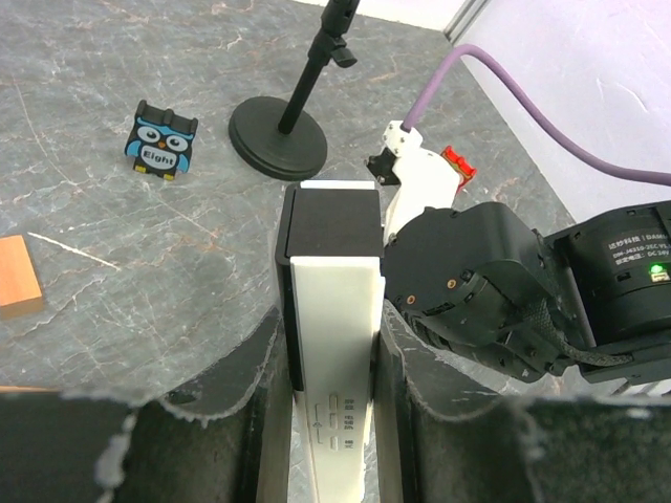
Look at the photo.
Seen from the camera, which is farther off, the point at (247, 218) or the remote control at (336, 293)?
The point at (247, 218) is further away.
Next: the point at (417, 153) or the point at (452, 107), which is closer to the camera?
the point at (417, 153)
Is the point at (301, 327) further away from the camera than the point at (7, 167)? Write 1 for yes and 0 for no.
0
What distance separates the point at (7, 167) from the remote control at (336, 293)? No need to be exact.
Somewhere around 38 cm.
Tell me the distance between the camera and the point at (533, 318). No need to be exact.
The camera is 22 cm from the point at (533, 318).
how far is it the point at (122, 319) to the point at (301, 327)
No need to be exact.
28 cm
